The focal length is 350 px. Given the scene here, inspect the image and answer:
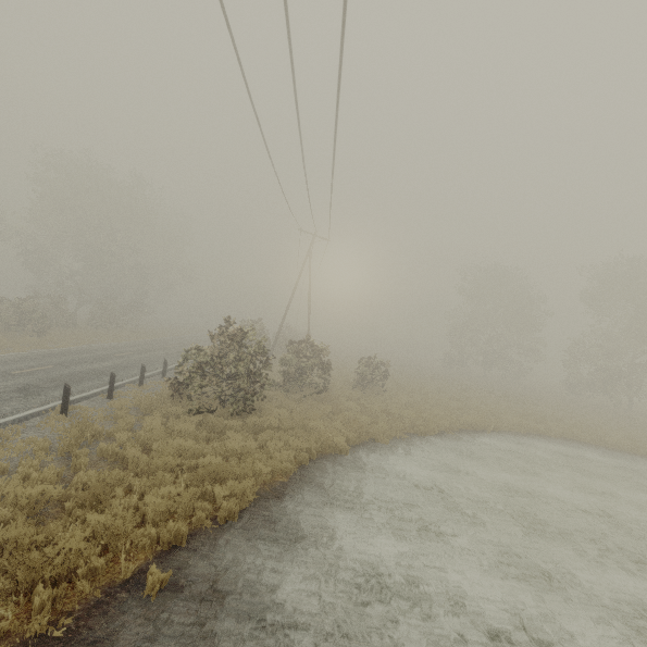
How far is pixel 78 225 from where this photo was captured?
34.8 m

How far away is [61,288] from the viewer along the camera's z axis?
34.4 metres

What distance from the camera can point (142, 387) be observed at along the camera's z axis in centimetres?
1600

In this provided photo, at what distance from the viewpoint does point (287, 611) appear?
210 inches

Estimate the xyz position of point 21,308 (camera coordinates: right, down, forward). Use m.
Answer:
(-21.32, -1.01, 25.12)

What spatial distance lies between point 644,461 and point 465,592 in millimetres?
16747

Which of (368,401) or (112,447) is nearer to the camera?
(112,447)

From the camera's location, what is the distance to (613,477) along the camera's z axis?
1389 centimetres

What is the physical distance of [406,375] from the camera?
31.5 metres

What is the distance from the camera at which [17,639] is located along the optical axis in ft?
14.0

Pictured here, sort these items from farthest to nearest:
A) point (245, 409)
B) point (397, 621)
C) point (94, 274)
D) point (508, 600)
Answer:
point (94, 274), point (245, 409), point (508, 600), point (397, 621)

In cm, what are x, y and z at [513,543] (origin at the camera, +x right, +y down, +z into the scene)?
(459, 531, 822)

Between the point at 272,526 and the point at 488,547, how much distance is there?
4991 mm

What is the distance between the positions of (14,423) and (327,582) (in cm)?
986

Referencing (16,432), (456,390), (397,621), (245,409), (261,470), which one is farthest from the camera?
(456,390)

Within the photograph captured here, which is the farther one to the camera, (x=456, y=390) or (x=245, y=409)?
(x=456, y=390)

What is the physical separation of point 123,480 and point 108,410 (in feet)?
17.5

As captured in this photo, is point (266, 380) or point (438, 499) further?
point (266, 380)

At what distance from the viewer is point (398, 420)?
53.3ft

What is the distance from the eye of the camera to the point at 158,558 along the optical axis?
19.5 ft

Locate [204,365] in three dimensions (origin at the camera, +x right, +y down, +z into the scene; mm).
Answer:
(-4263, 1562, 12656)

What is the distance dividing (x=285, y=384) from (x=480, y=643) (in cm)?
1448
